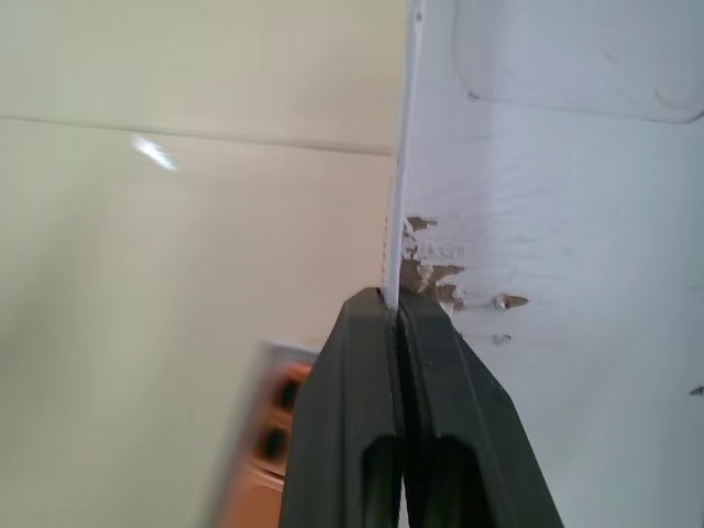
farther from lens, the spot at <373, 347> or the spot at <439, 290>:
spot at <439, 290>
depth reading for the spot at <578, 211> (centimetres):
13.7
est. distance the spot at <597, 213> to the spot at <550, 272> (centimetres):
2.7
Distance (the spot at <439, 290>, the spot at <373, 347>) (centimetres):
5.8
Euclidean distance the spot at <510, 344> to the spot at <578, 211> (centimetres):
4.8
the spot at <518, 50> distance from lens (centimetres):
14.5
